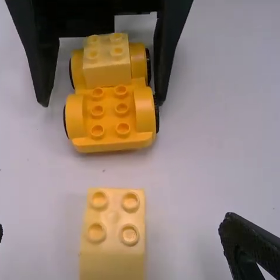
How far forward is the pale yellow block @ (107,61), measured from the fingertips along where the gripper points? The pale yellow block @ (107,61) is 8.8 centimetres ahead.
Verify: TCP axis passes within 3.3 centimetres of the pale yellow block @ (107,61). no
